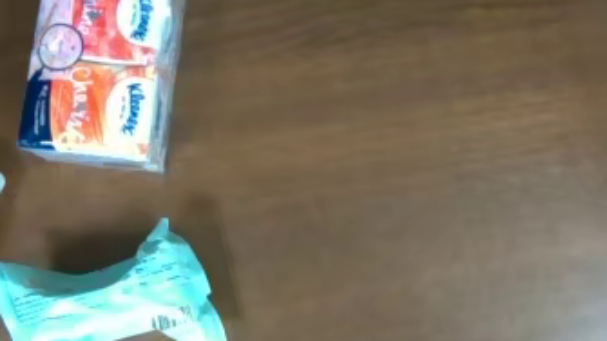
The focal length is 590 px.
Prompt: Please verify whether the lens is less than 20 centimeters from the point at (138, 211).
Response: nope

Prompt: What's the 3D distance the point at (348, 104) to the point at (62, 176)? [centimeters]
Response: 19.0 centimeters

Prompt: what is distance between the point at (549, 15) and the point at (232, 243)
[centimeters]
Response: 26.7 centimeters

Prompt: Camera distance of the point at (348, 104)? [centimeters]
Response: 39.2 centimeters

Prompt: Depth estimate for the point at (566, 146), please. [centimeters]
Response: 39.0 centimeters

